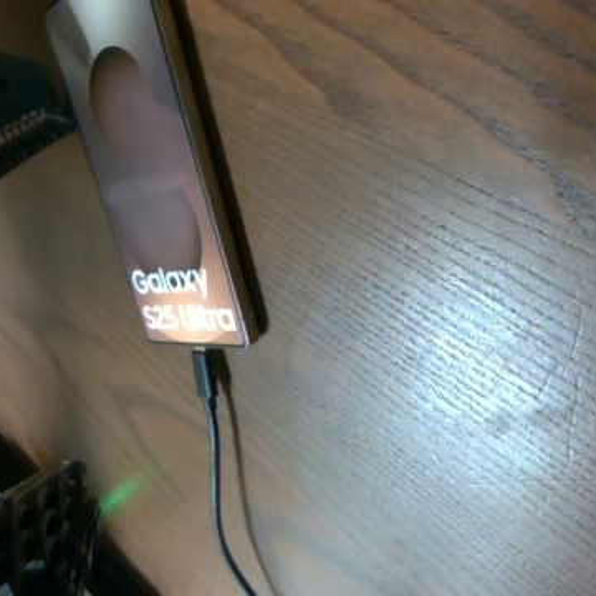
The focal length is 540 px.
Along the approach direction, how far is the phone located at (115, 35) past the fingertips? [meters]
About 0.167 meters.
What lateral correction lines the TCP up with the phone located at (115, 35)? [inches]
Just about 3.5 inches left.
